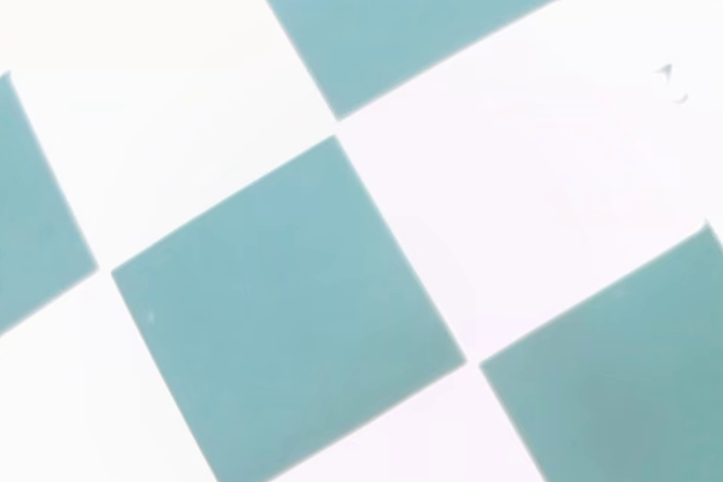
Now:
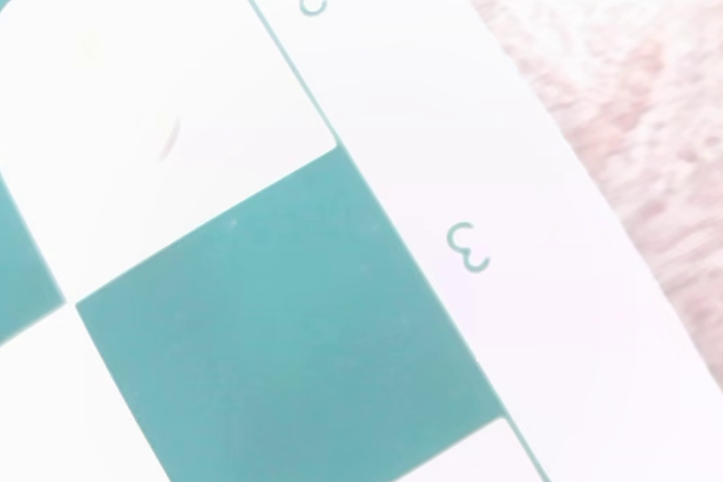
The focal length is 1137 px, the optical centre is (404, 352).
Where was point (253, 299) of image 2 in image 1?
[639, 360]
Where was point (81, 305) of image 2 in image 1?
[484, 365]
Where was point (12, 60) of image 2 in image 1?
[396, 132]
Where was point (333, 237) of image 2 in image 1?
[705, 307]
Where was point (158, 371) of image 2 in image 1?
[557, 423]
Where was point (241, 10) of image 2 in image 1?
[611, 97]
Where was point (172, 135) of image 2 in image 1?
[560, 211]
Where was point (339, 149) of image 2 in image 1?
[706, 228]
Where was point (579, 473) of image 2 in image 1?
out of view
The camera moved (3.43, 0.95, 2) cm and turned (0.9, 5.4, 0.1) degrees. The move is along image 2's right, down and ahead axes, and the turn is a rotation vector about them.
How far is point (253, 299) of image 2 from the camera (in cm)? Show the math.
Match in image 1: (639, 360)
Lens distortion: small
Without the rotation = (639, 360) rotated by (-0.9, -5.4, -0.1) degrees = (529, 377)
Shift in x = 529 - 253 = 276 px
Pixels from centre = 529 - 404 = 125 px
Depth = (focal length * move right - pixels from centre * move ahead) / shift = (1137 * 3.43 - 125 * 2) / 276 = (3899.91 - 250) / 276 = 3649.91 / 276 = 13.2 cm
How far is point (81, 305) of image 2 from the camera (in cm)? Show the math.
Match in image 1: (484, 365)
Lens distortion: too large to triangulate
Depth by eye ≈ 12.8 cm
